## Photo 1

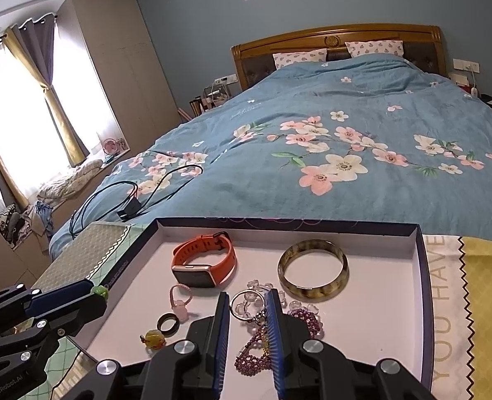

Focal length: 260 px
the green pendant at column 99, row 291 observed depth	5.9 inches.
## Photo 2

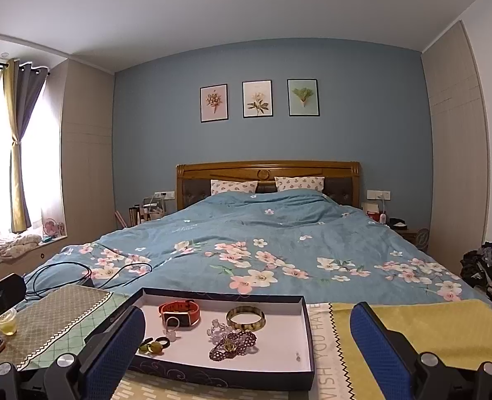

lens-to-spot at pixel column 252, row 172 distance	94.8 inches.
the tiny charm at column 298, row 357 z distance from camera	10.9 inches.
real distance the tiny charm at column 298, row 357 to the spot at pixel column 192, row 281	16.7 inches.
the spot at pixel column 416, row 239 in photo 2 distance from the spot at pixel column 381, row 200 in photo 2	22.2 inches.
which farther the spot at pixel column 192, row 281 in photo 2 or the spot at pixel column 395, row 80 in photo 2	The spot at pixel column 395, row 80 in photo 2.
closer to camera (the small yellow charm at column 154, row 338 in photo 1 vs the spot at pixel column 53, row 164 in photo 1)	The small yellow charm at column 154, row 338 in photo 1.
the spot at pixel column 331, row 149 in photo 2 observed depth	91.7 inches.
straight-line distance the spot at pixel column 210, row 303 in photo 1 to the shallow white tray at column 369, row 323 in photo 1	5.4 inches.
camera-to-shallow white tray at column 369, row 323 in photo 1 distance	6.0 inches.
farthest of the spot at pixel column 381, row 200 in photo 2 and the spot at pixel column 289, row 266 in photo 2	The spot at pixel column 381, row 200 in photo 2.
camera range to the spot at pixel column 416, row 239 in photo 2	84.7 inches.
